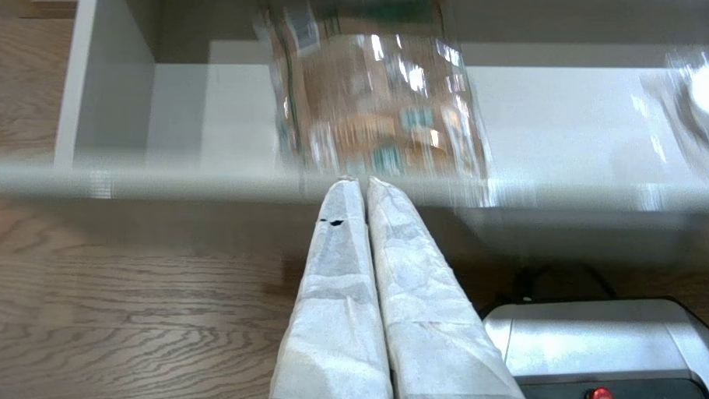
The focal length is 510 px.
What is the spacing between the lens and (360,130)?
1.724ft

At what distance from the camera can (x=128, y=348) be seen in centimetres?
86.2

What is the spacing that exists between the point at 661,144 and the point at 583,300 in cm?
21.4

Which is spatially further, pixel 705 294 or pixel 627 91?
pixel 705 294

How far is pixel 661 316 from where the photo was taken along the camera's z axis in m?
0.669

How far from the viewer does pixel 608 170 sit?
57.0 centimetres

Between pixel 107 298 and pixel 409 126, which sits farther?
pixel 107 298

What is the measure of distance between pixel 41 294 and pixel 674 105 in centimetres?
101.7

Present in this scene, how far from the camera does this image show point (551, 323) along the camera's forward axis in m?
0.655

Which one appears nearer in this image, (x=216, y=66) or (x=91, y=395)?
(x=216, y=66)

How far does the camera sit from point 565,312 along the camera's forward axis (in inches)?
26.04

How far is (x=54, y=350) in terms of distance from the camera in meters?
0.855

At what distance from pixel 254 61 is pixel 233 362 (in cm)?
53.2

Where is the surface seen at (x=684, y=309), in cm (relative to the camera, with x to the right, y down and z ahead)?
(42.4, 14.3, 67.4)

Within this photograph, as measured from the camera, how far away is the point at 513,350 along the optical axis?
2.104ft

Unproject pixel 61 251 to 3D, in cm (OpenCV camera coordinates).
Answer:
(-55.2, 9.7, 90.7)

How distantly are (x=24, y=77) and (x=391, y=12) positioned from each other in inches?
33.61

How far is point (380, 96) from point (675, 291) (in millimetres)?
711

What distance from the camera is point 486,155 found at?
0.563 meters

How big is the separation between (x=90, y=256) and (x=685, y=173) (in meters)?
0.921

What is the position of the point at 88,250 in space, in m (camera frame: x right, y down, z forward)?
(-0.497, 0.095, 0.905)
